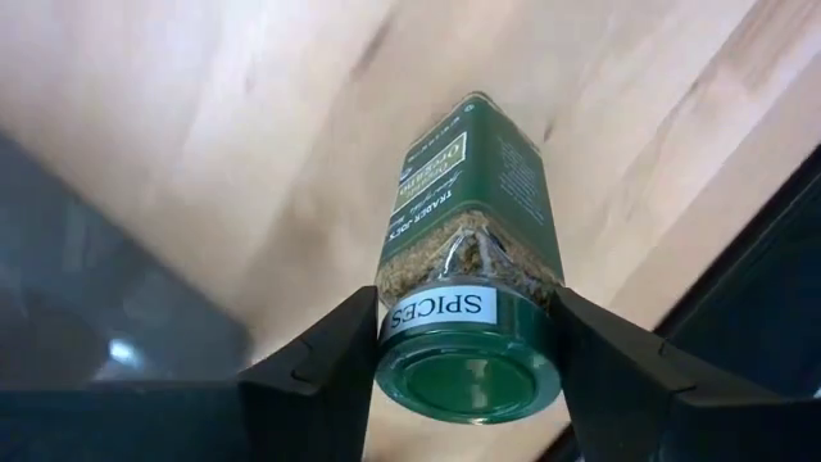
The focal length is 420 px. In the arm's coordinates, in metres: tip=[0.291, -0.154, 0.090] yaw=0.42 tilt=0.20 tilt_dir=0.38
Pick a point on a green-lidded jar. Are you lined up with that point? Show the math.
Green-lidded jar: at (465, 244)
Where the gripper would land: (452, 307)
Error right in the picture ≈ 0.001 m
Error up in the picture ≈ 0.018 m
Picture right, in the arm's axes = (cos(yaw), sin(yaw)) = (cos(0.42), sin(0.42)) = (0.913, 0.408)
Picture up, in the arm's axes = (-sin(yaw), cos(yaw)) = (-0.408, 0.913)
Move = error right · picture right + error up · picture up = 0.001 · (0.913, 0.408) + 0.018 · (-0.408, 0.913) = (-0.006, 0.017) m
New position = tip + move = (0.291, -0.154) + (-0.006, 0.017) = (0.285, -0.137) m
Distance to move = √((-0.006)² + 0.017²) = 0.018 m
Lined up (within 0.02 m)? 0.018 < 0.02, so yes
